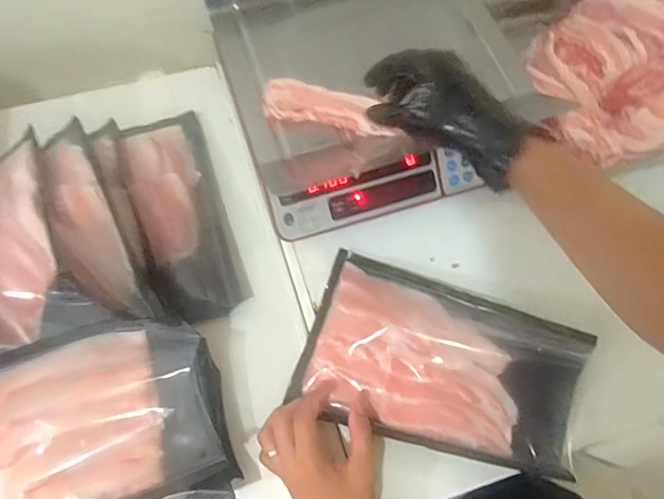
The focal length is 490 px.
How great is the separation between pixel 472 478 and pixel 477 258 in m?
0.247

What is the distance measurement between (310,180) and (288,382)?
0.758ft

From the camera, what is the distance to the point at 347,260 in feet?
1.961

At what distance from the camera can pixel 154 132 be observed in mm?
654

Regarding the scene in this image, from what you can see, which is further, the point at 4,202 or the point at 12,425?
the point at 4,202

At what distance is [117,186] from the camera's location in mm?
582

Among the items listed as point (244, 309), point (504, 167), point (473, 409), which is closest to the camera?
point (504, 167)

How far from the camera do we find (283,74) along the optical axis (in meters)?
0.592

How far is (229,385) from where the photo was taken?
53.8cm

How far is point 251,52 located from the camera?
0.596 metres

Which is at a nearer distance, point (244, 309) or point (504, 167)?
point (504, 167)

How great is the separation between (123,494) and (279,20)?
567 millimetres

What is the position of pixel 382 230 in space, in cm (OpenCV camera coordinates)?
(6.4, -2.4, 61.3)

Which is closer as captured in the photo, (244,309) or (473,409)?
(473,409)

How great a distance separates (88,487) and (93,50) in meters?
0.688

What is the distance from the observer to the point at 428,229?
0.609 m

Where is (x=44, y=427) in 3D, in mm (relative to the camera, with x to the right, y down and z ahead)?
(-250, 155, 422)

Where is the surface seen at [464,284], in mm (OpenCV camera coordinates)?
(164, 43, 603)

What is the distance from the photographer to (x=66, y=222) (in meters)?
0.524

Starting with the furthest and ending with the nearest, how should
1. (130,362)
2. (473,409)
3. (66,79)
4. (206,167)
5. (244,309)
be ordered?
1. (66,79)
2. (206,167)
3. (244,309)
4. (473,409)
5. (130,362)

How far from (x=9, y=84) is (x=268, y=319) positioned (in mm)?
563

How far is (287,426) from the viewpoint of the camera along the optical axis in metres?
0.464

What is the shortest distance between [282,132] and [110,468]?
1.247 ft
